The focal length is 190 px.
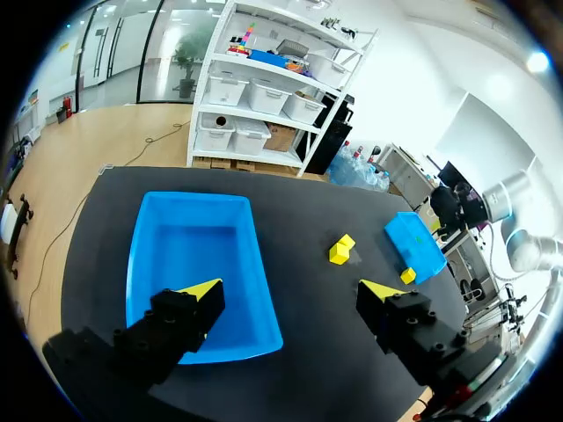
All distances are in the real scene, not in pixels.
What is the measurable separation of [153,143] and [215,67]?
94.7 cm

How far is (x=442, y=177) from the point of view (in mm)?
1801

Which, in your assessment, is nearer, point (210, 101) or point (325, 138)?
point (210, 101)

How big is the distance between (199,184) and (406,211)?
0.833 m

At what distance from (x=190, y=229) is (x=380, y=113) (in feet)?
8.565

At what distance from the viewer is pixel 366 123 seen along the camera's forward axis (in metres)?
2.094

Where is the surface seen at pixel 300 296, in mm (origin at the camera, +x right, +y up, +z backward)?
(17, -137, -289)

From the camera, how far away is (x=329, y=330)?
264 mm

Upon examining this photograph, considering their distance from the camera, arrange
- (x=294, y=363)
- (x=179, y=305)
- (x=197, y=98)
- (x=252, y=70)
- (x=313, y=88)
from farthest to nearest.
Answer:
(x=313, y=88)
(x=252, y=70)
(x=197, y=98)
(x=294, y=363)
(x=179, y=305)

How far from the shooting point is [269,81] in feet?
4.588

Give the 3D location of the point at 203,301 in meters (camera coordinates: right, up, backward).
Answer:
(-0.043, -0.043, -0.077)

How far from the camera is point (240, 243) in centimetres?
29.1

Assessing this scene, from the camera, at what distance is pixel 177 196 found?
9.39 inches

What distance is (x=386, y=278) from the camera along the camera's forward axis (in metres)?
0.397

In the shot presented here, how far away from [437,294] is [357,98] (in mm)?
2186

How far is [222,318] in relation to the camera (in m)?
0.216

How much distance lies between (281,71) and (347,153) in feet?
3.897

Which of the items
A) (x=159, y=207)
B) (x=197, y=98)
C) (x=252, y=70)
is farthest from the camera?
(x=252, y=70)

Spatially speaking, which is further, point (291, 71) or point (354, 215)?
point (291, 71)

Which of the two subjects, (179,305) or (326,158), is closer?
(179,305)

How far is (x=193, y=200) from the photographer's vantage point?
25.0cm

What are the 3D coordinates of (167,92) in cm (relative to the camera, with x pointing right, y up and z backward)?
(-178.0, 178.0, -180.7)

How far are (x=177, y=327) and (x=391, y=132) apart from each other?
2.993 metres
